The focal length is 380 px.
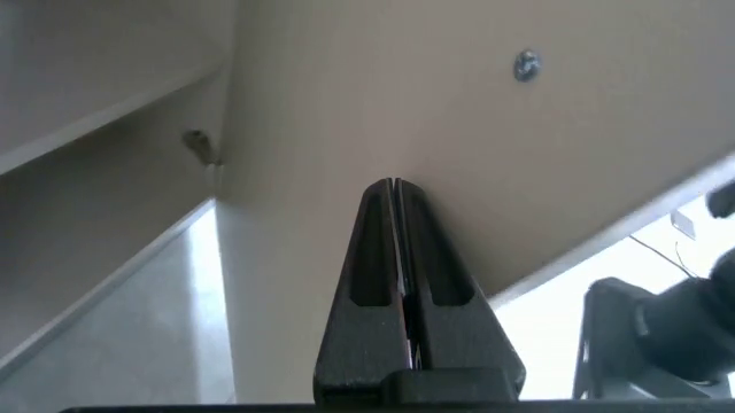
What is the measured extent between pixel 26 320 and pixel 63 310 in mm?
34

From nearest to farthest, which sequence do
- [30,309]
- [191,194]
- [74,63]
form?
[74,63], [30,309], [191,194]

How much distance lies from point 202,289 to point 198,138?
0.908ft

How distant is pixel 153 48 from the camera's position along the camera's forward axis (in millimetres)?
389

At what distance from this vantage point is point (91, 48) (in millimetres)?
358

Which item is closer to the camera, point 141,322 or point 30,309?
point 30,309

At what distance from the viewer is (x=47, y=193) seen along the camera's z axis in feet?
1.664

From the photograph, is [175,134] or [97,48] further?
[175,134]

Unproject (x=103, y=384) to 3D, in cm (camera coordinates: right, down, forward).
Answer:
(-38.0, 25.3, 53.8)

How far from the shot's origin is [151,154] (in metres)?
0.584

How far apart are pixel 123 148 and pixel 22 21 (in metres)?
0.252

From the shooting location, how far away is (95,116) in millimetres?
330

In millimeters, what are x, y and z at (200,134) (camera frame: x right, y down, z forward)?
(-239, -110, 538)

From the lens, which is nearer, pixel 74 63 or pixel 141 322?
pixel 74 63

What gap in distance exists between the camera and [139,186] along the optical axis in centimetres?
56.7

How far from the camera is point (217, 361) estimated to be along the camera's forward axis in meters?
0.614

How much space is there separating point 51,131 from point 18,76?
61mm

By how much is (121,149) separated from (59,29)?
24.8 cm

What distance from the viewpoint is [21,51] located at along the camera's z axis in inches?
12.87

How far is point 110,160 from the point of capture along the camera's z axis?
0.562 meters

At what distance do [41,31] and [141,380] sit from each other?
0.475m

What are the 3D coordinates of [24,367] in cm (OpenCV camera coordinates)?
(-47.3, 21.7, 51.5)

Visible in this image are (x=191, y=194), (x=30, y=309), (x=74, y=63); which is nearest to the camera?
(x=74, y=63)
